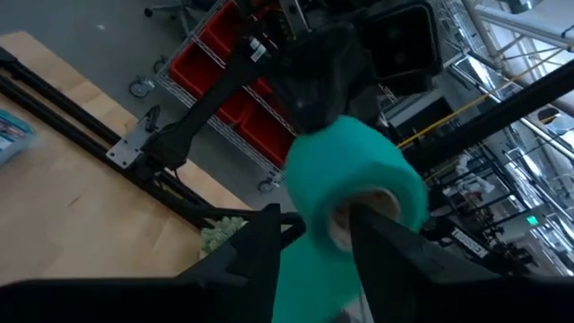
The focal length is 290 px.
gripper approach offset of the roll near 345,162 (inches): 0.6
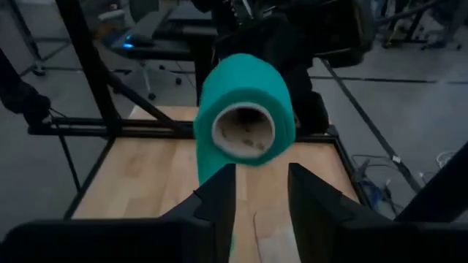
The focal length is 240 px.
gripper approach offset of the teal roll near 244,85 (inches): 0.7
